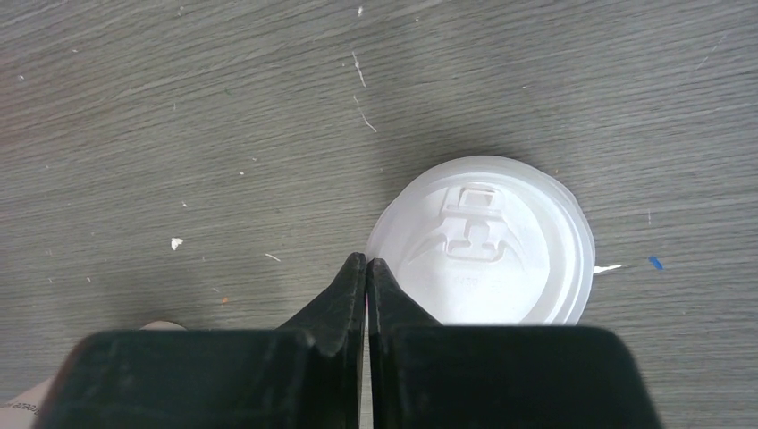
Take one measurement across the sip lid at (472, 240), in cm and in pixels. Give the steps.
Physical size ≈ 9.5 cm
Endpoints: (369, 240), (593, 240)
Size in the image = 593 − 369 = 224 px
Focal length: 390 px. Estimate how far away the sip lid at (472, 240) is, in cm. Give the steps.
Depth = focal length × physical size / size in the image = 390 × 9.5 / 224 = 16.5 cm
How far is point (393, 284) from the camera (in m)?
0.112
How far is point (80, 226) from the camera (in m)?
0.251
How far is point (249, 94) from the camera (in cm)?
19.8
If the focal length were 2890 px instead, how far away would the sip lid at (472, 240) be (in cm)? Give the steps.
Depth = focal length × physical size / size in the image = 2890 × 9.5 / 224 = 122.6 cm
